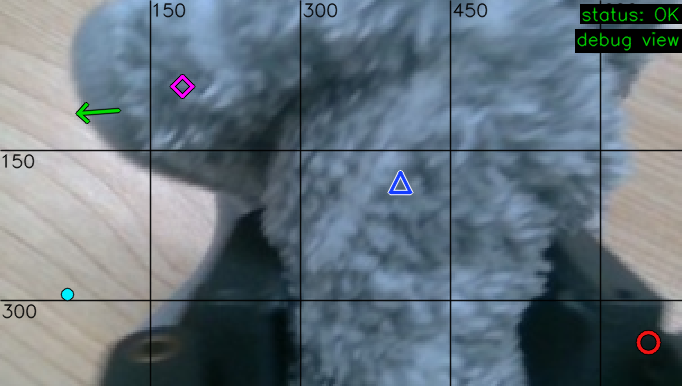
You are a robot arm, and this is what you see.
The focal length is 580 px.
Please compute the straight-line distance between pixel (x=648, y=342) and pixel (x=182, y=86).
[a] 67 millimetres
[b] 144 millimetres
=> a
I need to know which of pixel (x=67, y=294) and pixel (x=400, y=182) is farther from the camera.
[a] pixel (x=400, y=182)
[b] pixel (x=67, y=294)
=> b
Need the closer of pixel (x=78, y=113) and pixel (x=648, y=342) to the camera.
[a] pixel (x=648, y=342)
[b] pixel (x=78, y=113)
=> a
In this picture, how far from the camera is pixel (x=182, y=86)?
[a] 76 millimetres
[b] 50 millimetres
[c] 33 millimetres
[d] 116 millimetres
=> a
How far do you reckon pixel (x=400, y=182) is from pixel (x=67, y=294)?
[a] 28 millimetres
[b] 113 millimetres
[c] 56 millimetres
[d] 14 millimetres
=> b
